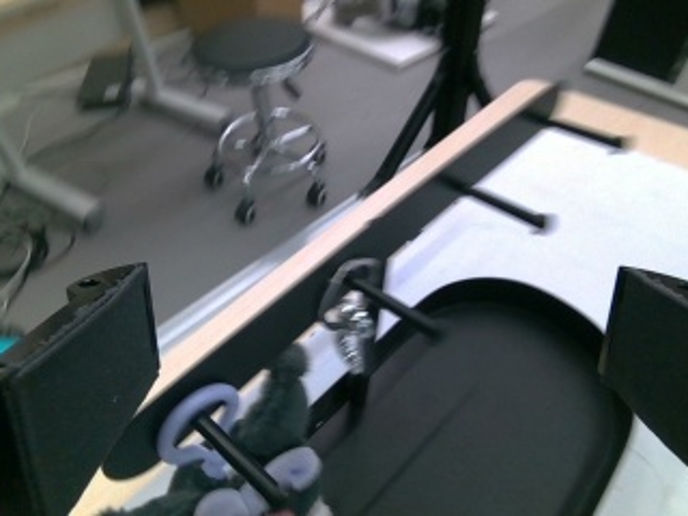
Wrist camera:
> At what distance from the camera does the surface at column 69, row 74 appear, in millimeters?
around 2040 mm
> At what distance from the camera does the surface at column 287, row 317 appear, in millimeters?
around 149 mm
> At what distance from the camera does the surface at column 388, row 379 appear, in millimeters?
around 332 mm
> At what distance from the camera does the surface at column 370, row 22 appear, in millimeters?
around 2209 mm
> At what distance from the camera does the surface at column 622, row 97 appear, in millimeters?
around 1806 mm
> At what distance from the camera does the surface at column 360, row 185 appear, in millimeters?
around 1487 mm
